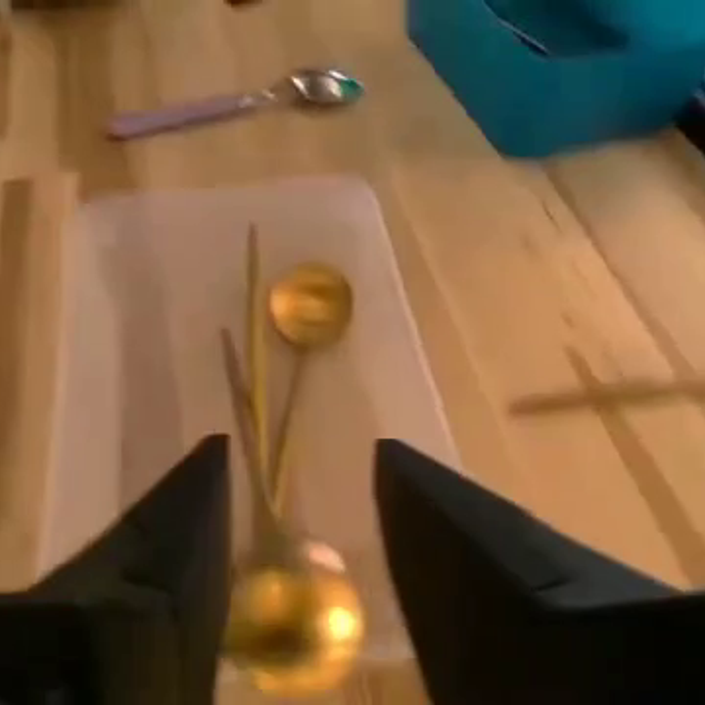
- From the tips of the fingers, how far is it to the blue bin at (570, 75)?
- roughly 0.303 meters
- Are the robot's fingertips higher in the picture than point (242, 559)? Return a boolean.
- true
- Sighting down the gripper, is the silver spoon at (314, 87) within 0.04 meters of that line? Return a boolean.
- false
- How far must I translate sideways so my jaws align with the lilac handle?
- 0.087 meters to the left
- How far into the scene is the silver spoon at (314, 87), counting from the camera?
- roughly 0.414 meters
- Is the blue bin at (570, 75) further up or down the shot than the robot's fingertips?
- up
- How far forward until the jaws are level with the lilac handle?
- roughly 0.329 meters
